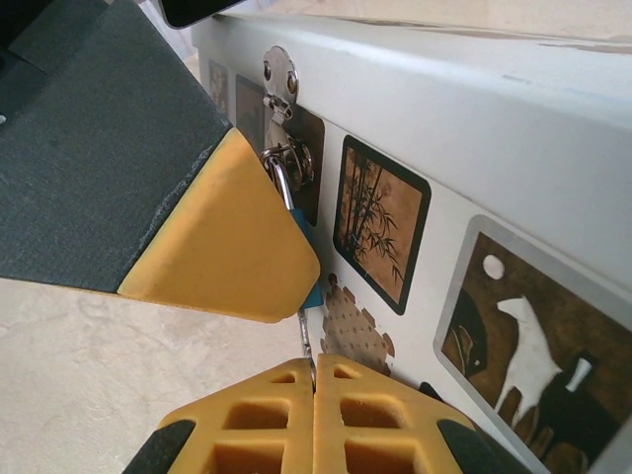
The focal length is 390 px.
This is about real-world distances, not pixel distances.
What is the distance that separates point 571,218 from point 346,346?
0.231ft

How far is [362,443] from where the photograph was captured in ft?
0.195

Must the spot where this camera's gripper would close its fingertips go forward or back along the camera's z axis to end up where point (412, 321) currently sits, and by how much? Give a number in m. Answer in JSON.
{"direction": "back", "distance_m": 0.022}

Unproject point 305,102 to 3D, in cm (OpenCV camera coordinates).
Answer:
(-0.2, -3.1, 9.1)

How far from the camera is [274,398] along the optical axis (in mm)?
72

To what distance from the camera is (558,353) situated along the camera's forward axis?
0.153 ft

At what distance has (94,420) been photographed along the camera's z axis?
238 millimetres

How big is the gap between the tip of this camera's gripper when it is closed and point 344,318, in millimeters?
15

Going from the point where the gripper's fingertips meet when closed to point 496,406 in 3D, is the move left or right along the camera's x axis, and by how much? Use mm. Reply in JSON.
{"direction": "right", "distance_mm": 27}

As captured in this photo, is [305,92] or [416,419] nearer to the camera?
[416,419]

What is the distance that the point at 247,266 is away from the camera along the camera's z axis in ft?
0.247

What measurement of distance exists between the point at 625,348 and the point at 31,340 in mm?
370

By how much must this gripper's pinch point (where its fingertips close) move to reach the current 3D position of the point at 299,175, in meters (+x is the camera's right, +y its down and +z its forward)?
(-0.004, -0.049, 0.007)

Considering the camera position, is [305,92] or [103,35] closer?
[103,35]

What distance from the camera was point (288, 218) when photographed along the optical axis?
8.0cm

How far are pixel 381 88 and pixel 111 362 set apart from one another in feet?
0.892

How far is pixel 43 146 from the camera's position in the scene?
62 mm

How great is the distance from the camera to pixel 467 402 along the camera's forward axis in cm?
6.4

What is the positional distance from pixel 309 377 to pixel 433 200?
4.4 centimetres

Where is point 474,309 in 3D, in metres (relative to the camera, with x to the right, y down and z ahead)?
(0.024, 0.011, 0.057)

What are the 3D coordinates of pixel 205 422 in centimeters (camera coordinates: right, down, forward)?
(-1.8, 3.1, 6.4)

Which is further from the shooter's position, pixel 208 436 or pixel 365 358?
pixel 365 358

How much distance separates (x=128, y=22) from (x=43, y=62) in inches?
0.63

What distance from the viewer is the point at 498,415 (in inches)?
2.27

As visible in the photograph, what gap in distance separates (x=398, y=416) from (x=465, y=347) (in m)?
0.020
